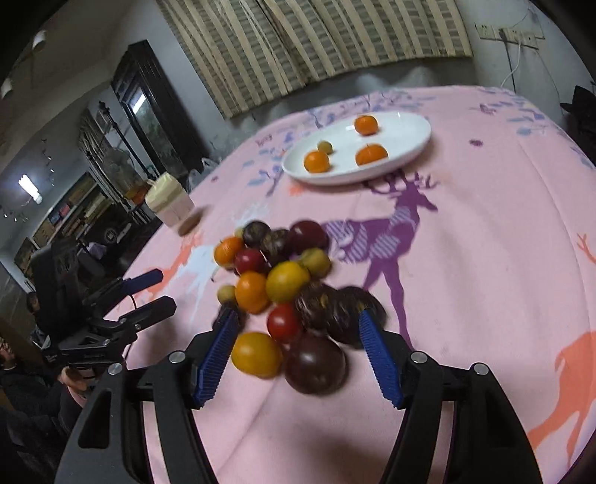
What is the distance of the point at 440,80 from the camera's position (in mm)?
658

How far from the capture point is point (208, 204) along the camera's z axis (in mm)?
476

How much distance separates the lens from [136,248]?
278.0cm

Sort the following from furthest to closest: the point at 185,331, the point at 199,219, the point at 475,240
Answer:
the point at 199,219 > the point at 185,331 > the point at 475,240

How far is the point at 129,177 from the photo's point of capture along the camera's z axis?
6.438 feet

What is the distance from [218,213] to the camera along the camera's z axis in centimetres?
41.6

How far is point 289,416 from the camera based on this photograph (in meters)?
0.133

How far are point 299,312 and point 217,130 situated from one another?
5.492 ft

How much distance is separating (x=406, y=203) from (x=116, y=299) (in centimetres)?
34.0

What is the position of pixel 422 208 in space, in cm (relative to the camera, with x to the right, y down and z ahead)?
(12.7, -4.7, 20.9)

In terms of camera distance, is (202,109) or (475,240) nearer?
(475,240)

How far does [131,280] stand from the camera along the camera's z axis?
0.720 ft

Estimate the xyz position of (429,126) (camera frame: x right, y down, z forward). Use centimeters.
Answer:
(19.1, -18.8, 26.1)

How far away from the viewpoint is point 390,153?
30.2 cm

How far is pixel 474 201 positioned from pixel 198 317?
332 millimetres

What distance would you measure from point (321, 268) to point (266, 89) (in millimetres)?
1102

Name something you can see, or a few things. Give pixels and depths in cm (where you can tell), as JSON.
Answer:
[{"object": "lidded cup", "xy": [170, 201], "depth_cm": 38.3}, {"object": "yellow tomato", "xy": [256, 354], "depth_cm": 15.1}, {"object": "dark plum", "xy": [315, 364], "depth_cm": 12.4}, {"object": "white plate", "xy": [409, 148]}]

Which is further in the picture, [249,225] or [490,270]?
[249,225]
